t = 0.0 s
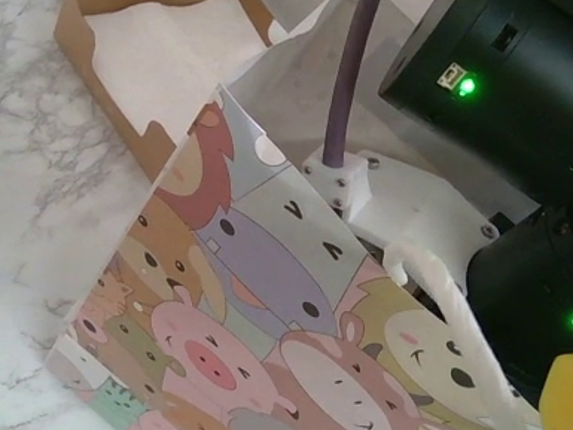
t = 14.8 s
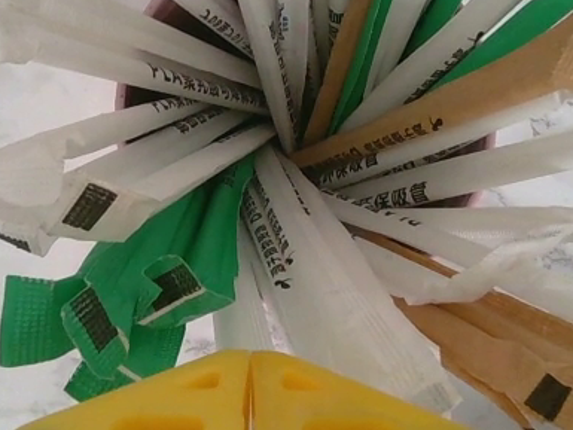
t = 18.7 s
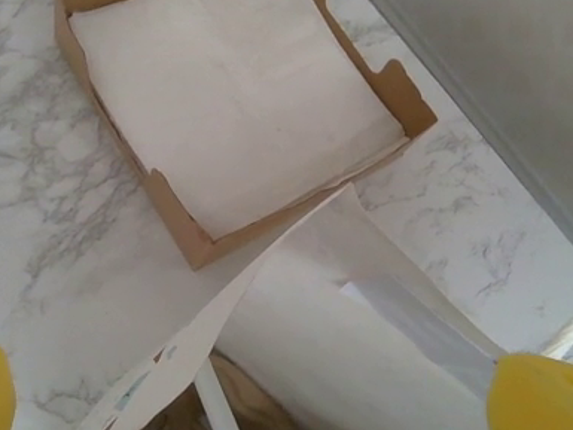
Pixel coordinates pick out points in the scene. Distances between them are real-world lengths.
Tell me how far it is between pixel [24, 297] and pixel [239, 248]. About 5.7 inches, straight-line.
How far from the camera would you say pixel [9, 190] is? It's roughly 14.7 inches from the lens.
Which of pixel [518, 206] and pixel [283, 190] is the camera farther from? Pixel [518, 206].
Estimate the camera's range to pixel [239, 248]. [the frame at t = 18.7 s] Its depth is about 16.2 inches.
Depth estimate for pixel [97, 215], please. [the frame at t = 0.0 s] Looks like 16.9 inches.
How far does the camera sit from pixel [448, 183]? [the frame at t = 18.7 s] 19.4 inches, roughly.
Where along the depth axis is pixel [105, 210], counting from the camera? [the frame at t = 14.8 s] Depth: 4.1 inches.
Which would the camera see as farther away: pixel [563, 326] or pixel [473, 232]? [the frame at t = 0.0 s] The farther one is pixel [473, 232].
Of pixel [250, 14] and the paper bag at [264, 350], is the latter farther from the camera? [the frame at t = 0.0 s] no
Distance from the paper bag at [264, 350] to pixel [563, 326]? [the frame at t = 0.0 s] About 4.0 inches, straight-line.
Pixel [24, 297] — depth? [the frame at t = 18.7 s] The depth is 13.9 inches.
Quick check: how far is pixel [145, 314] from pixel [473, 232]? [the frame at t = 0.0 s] Roughly 5.6 inches in a straight line.
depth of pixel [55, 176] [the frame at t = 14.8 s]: I'd estimate 3.9 inches.
